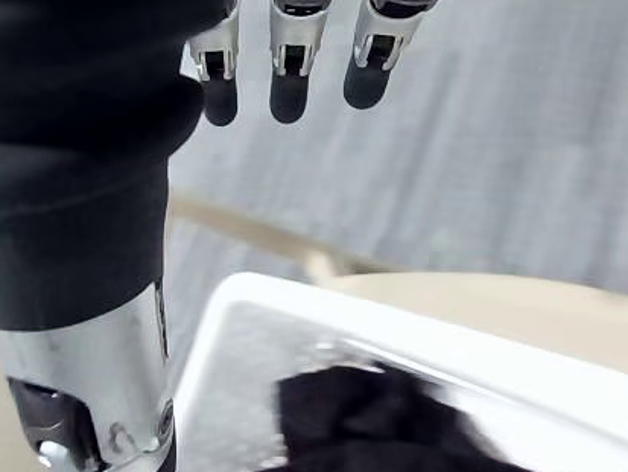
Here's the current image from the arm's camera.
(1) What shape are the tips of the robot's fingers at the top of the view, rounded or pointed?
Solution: Rounded
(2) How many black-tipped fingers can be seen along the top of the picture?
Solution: Three fingers
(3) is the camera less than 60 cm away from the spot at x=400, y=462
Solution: yes
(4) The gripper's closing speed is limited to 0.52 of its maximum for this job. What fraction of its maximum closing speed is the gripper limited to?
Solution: The gripper is limited to 0.52 of its maximum closing speed.
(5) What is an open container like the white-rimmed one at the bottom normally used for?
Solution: Holding or carrying things
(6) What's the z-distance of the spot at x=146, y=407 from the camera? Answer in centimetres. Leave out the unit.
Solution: 8
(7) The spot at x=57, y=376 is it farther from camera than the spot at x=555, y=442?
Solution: no
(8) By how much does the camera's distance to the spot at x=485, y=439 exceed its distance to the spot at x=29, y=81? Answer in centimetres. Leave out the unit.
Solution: 22
